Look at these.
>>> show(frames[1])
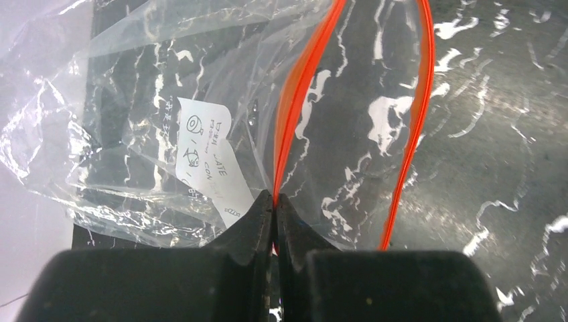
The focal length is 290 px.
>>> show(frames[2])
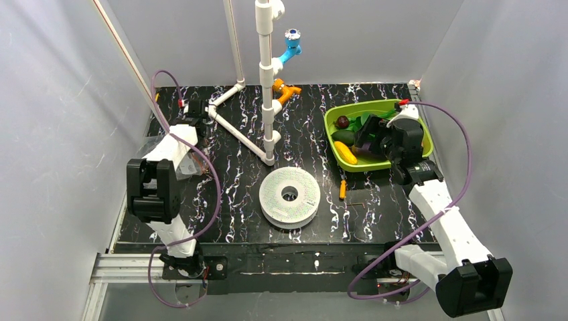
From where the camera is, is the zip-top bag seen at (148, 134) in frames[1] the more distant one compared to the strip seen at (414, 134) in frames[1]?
yes
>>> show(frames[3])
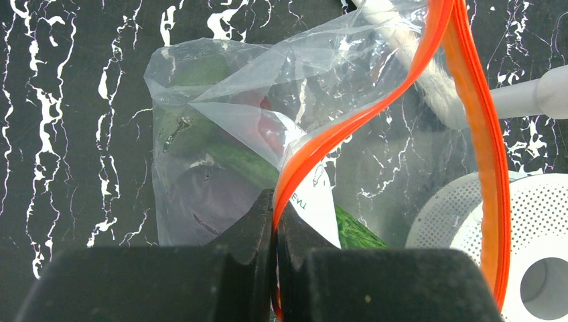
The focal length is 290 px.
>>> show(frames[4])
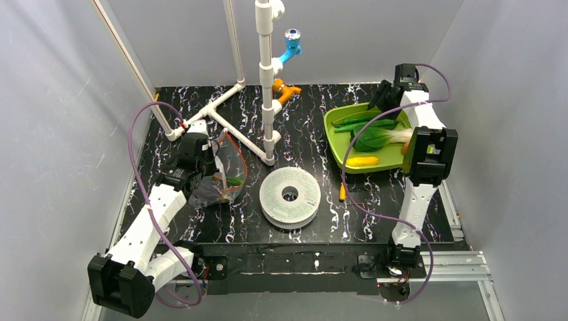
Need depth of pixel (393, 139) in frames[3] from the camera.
about 301 millimeters
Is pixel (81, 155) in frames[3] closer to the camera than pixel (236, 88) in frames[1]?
no
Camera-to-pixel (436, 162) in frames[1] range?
about 190 millimeters
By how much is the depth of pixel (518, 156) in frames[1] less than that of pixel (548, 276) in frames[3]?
93 millimeters
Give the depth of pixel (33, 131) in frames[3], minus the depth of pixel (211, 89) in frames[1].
56 millimeters
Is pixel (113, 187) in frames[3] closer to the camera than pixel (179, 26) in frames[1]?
no
